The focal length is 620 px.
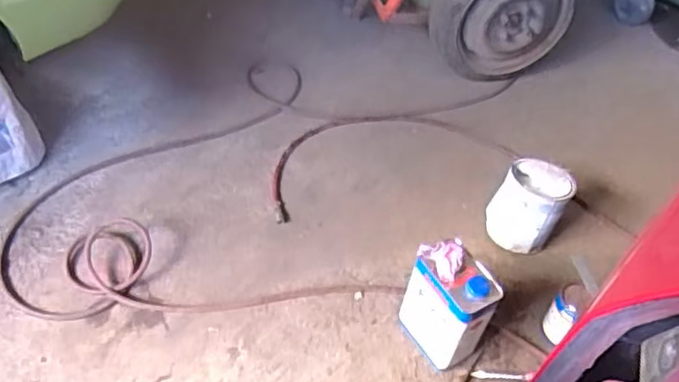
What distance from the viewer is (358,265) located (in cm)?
169.3

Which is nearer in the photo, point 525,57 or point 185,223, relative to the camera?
point 185,223

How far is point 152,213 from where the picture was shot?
1738 millimetres

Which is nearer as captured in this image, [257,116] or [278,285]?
[278,285]

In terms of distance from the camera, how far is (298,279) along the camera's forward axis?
160.6 cm

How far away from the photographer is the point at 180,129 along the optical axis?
1.943 m

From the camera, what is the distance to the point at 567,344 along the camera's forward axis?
1.161ft

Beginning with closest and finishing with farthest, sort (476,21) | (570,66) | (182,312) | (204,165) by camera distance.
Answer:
(182,312) → (204,165) → (476,21) → (570,66)

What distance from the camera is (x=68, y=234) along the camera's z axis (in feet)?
5.322

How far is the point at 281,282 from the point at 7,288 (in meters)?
0.680

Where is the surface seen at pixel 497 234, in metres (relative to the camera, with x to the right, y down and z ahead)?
(0.439, 0.122, 1.726)

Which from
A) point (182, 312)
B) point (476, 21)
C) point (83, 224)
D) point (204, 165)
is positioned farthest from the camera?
point (476, 21)

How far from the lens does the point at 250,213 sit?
1732 millimetres

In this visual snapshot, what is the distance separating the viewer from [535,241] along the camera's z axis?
1.701 meters

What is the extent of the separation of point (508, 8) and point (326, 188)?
0.876 metres

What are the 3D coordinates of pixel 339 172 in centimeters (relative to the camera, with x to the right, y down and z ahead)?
(-0.1, -5.5, 184.3)

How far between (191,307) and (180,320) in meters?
0.038

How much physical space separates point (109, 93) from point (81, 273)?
732mm

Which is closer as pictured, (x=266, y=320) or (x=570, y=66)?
(x=266, y=320)

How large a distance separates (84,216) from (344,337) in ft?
2.594

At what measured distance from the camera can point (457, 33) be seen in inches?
83.55

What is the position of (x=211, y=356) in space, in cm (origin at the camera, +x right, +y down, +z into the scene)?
(-30.2, 39.3, 146.9)

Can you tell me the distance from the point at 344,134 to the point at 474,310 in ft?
2.871
